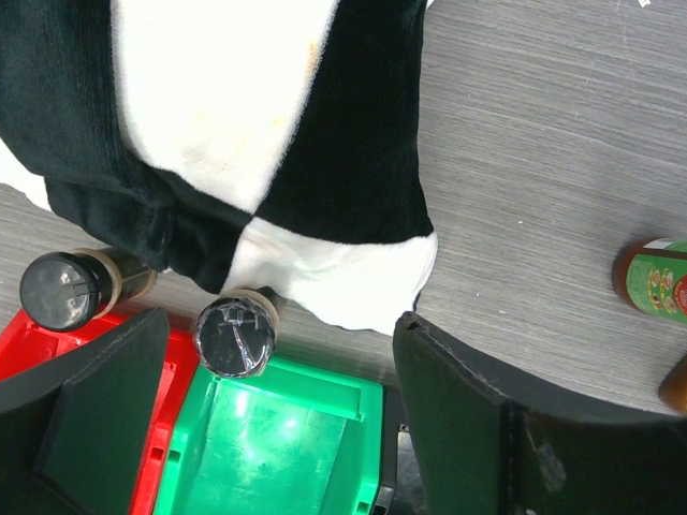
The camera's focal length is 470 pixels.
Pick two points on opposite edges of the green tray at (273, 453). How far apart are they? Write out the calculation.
Actual size ≈ 12.3 cm
Opposite edges: (173, 436), (380, 436)
Size in the image = 380 − 173 = 207 px
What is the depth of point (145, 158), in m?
0.203
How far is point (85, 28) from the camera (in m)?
0.153
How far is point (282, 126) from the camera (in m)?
0.182
